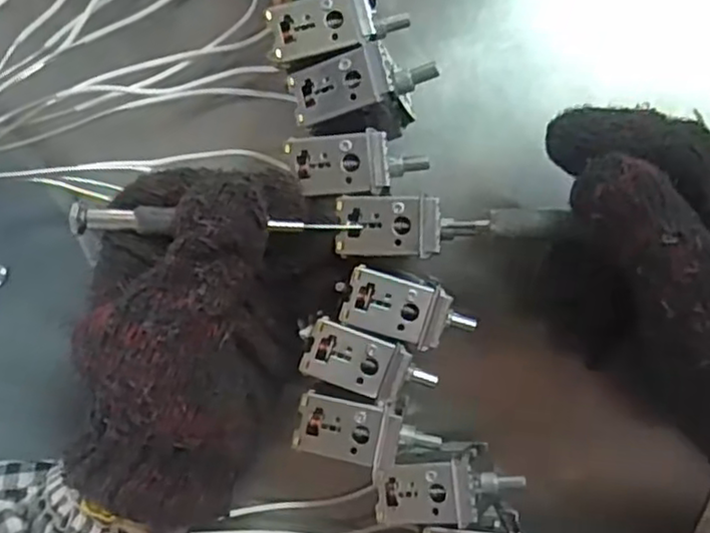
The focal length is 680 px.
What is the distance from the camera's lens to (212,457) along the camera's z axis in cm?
23.7

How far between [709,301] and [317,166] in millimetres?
140

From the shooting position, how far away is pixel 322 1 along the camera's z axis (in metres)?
0.26

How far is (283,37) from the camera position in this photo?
255 mm

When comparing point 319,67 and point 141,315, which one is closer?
point 141,315

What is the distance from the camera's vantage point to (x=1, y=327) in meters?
0.32

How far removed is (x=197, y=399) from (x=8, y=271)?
0.15 meters

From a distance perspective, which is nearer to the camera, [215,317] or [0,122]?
[215,317]

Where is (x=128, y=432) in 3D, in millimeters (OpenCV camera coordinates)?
(-74, 55, 224)

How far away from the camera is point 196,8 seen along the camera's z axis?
13.09 inches

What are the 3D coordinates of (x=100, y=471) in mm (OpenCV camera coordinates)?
(-85, 69, 228)

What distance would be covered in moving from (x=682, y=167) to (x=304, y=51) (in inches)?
5.47

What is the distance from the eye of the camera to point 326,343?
25.3 cm

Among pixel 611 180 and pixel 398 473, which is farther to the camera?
pixel 398 473

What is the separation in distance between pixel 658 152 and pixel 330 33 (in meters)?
0.12

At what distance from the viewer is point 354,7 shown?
254 millimetres

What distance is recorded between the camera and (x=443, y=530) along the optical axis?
25.0 centimetres

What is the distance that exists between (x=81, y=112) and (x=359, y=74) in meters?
0.13

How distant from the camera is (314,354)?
0.25 metres

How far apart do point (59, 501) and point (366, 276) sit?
0.13 m

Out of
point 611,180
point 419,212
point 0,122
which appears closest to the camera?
point 611,180

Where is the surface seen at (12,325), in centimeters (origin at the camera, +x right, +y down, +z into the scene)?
(-16.1, 2.8, 32.2)

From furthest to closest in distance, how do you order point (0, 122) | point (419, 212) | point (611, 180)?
1. point (0, 122)
2. point (419, 212)
3. point (611, 180)
